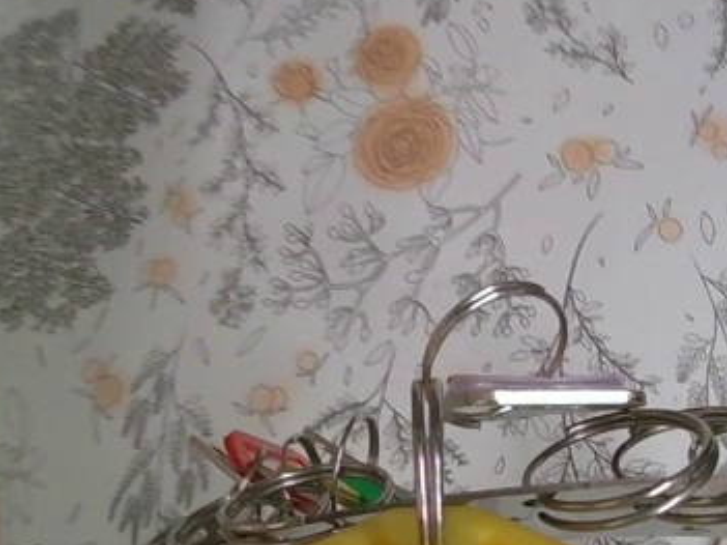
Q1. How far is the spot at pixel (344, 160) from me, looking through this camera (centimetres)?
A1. 31.1 cm

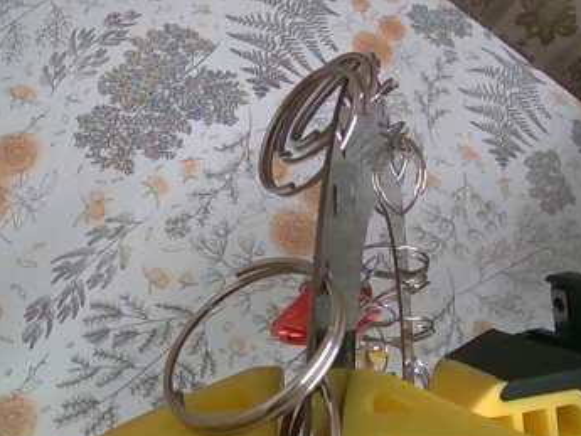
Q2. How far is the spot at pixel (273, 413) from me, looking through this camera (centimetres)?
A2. 7.8 cm

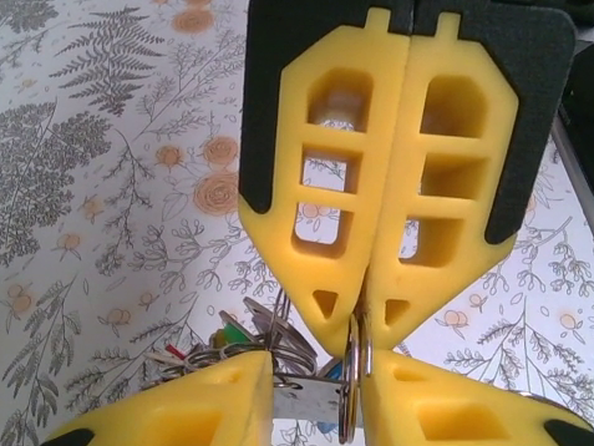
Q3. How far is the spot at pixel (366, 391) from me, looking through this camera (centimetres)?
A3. 9.1 cm

